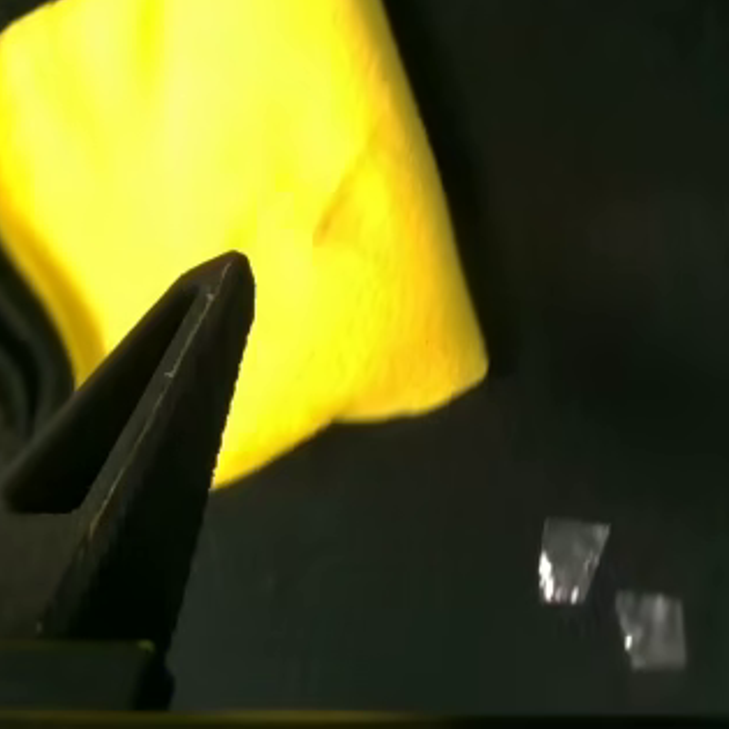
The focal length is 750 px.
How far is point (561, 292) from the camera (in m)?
0.222
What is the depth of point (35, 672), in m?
0.060
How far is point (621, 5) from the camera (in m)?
0.204
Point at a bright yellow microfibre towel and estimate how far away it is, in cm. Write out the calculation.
Pixel: (193, 128)
Edge pixels: (21, 271), (419, 127)
Size in the image = √((419 − 21)² + (271 − 127)²) = 423 px
True size ≈ 10.7 cm
Depth = focal length × true size / size in the image = 750 × 10.7 / 423 = 19.0 cm
